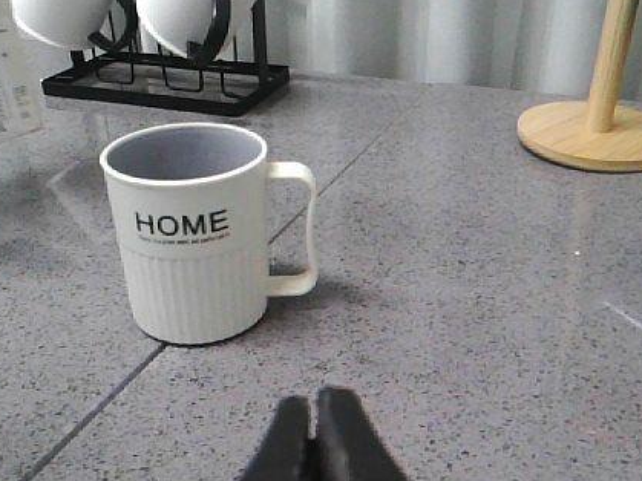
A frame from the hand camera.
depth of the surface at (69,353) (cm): 39
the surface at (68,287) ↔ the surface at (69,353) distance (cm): 7
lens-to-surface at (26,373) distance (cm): 38
